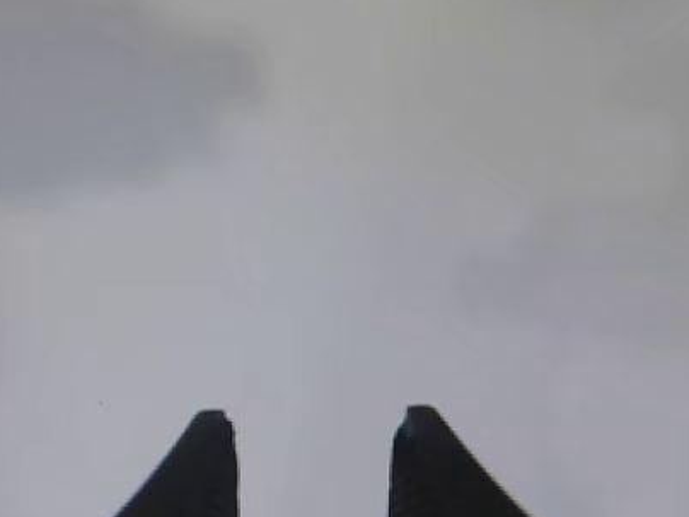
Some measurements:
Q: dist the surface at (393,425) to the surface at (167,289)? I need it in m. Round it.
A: 0.10 m
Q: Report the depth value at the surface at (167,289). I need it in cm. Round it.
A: 30 cm
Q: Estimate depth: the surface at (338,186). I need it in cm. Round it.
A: 32 cm
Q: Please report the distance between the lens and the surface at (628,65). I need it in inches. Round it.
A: 14 in
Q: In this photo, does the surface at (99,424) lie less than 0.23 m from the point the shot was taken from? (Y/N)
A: N
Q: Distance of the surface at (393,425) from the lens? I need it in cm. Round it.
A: 33 cm
